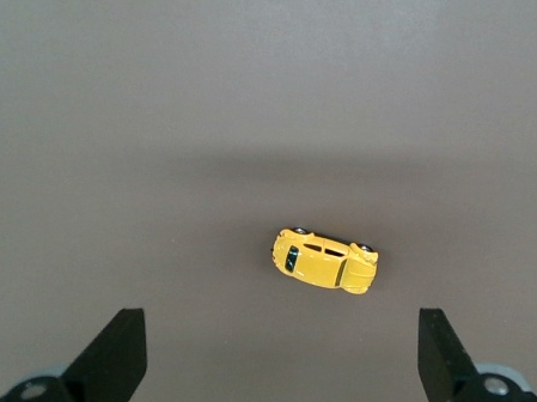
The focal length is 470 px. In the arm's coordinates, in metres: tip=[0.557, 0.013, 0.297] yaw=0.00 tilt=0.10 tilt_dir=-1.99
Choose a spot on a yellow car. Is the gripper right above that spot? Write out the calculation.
Yellow car: pixel (321, 260)
Spot straight below the gripper: (314, 149)
Gap right in the image ~ 0.005 m
Gap up in the image ~ -0.100 m
Image right, in the arm's axes = (cos(yaw), sin(yaw)) = (cos(0.00), sin(0.00)) = (1.000, 0.000)
Image up, in the arm's axes = (-sin(yaw), cos(yaw)) = (0.000, 1.000)
Move = gap right * image right + gap up * image up = 0.005 * (1.000, 0.000) + (-0.100) * (0.000, 1.000) = (0.005, -0.100) m
Goal = tip + move = (0.557, 0.013) + (0.005, -0.100) = (0.562, -0.087) m
Distance to move = sqrt(0.005**2 + (-0.100)**2) = 0.100 m
Lined up (within 0.02 m)? 0.100 >= 0.02, so no
